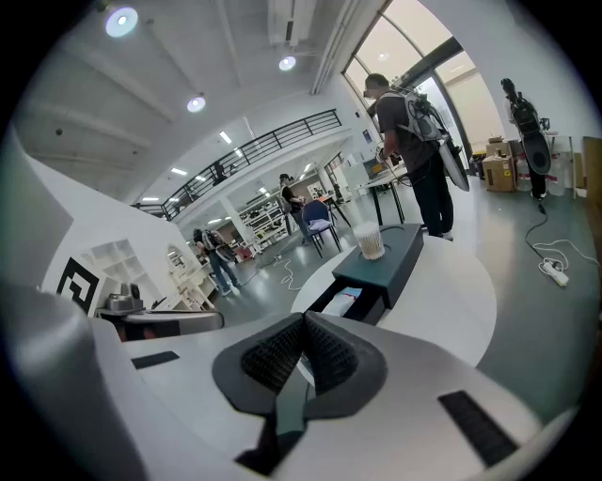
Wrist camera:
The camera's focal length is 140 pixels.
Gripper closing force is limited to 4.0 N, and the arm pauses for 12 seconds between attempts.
Find the distance between point (252, 146) and the camera.
approximately 14.5 ft
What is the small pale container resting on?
It is on top of the dark box with the drawer.
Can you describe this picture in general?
A fisheye view from a gripper shows a round white table holding a dark box with an open drawer, in a bright, high-ceilinged room where several people are standing.
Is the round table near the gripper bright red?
No, it's white.
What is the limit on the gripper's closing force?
4.0 N
Please report the distance between the lens and point (404, 210).
approximately 7.3 ft
Depth reading at the box at (389, 259)?
approximately 1.0 ft
